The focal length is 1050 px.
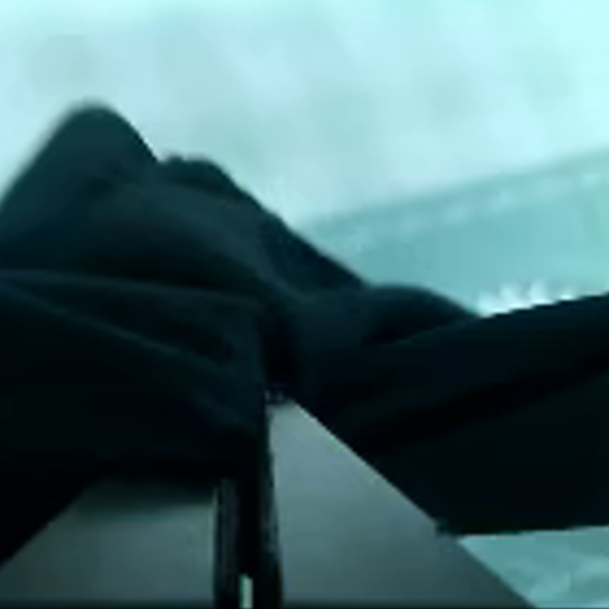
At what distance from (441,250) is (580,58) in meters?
0.169

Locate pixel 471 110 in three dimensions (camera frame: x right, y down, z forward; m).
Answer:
(0.102, -0.118, 0.636)

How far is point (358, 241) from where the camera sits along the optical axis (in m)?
0.579

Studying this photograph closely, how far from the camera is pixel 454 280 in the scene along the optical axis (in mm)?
591

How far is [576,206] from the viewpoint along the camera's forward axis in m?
0.628

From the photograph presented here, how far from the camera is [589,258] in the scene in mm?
621

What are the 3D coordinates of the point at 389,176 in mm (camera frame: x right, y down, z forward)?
(49, -75, 609)

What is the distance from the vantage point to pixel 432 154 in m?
0.621

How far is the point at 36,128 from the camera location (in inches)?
21.12

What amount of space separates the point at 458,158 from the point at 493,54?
3.07 inches

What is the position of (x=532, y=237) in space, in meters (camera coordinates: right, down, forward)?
(0.133, -0.039, 0.613)

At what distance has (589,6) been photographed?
669 mm

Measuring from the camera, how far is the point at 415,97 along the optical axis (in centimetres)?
62.7

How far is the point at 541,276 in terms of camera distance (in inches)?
23.94
